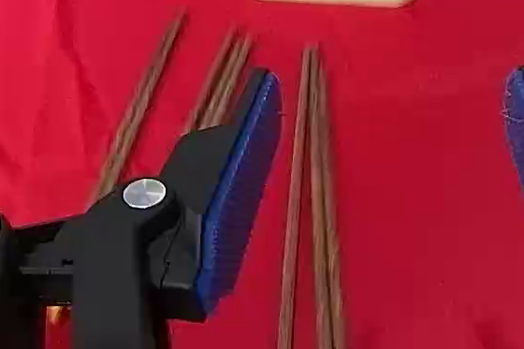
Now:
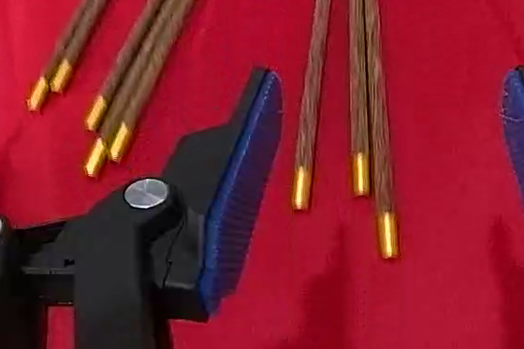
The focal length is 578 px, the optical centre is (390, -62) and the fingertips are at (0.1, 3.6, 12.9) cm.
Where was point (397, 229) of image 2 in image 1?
out of view
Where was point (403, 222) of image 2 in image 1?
out of view
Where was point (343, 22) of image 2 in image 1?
[309, 263]
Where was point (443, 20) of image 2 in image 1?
[394, 255]
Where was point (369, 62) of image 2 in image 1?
[331, 295]
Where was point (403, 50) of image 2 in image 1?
[360, 284]
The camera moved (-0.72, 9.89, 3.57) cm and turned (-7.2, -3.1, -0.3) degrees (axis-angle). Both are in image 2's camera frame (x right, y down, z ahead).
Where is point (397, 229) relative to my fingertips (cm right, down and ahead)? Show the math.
In image 1: out of view, so can't triangulate
Depth ≈ 19.3 cm
Right of the camera ≈ 0.3 cm
Down from the camera ≈ 10.6 cm
Offset = (right, down, depth) - fingertips = (0.3, 10.6, 19.3) - (0.1, 3.6, 12.9) = (0.2, 7.0, 6.4) cm
Between the fingers? no
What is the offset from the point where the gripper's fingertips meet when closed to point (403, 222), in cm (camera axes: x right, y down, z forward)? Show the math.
In image 1: out of view, so can't triangulate
Depth ≈ 19.6 cm
Right of the camera ≈ 0.5 cm
Down from the camera ≈ 10.5 cm
Offset = (right, down, depth) - fingertips = (0.5, 10.5, 19.6) - (0.1, 3.6, 12.9) = (0.4, 6.9, 6.7) cm
Between the fingers? no
